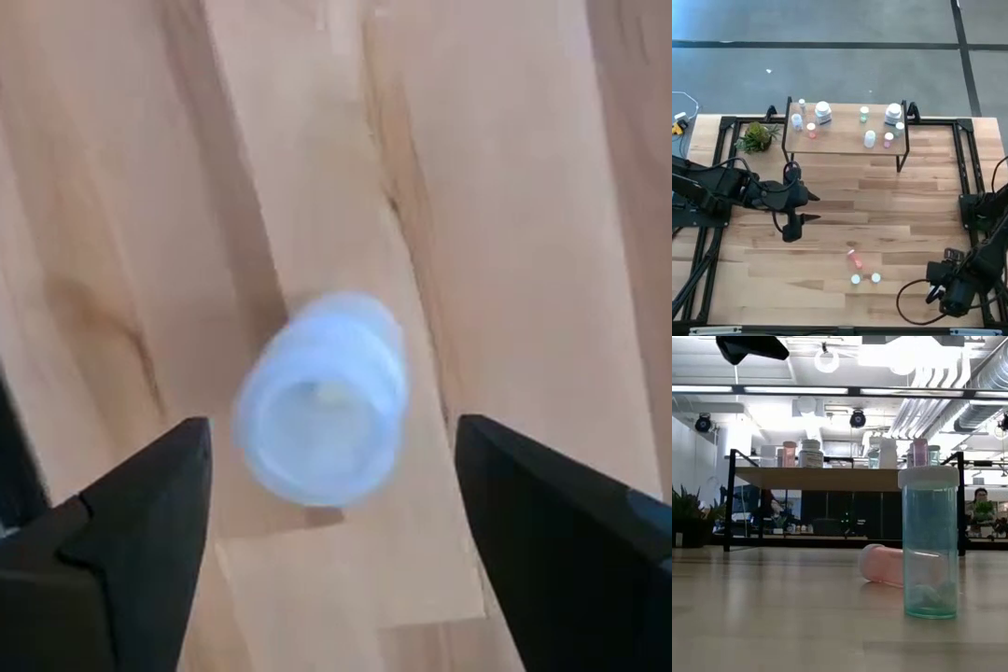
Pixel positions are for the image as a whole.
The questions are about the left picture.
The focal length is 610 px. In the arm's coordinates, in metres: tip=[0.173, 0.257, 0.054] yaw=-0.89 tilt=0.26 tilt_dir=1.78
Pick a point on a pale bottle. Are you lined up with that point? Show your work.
Pale bottle: at (320, 396)
Where the gripper would land: (361, 400)
Error right in the picture ≈ -0.009 m
Error up in the picture ≈ 0.000 m
Picture right, in the arm's axes = (cos(yaw), sin(yaw)) = (cos(-0.89), sin(-0.89)) = (0.629, -0.777)
Picture up, in the arm's axes = (-sin(yaw), cos(yaw)) = (0.777, 0.629)
Move = error right × picture right + error up × picture up = -0.009 × (0.629, -0.777) + 0.000 × (0.777, 0.629) = (-0.006, 0.007) m
Target = tip + move = (0.173, 0.257) + (-0.006, 0.007) = (0.167, 0.264) m
Distance to move = √((-0.006)² + 0.007²) = 0.009 m
Lined up (within 0.02 m)? 0.009 < 0.02, so yes
